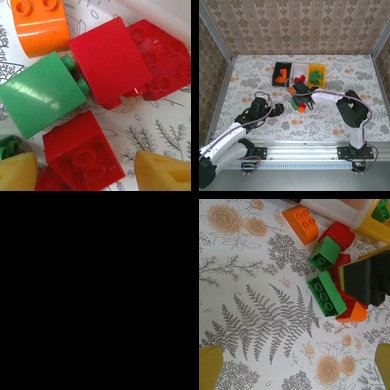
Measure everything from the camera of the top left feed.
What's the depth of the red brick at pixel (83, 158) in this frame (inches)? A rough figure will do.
4 inches
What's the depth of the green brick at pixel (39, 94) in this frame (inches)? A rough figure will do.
4 inches
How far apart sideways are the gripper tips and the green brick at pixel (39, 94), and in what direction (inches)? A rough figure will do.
left 1 inch
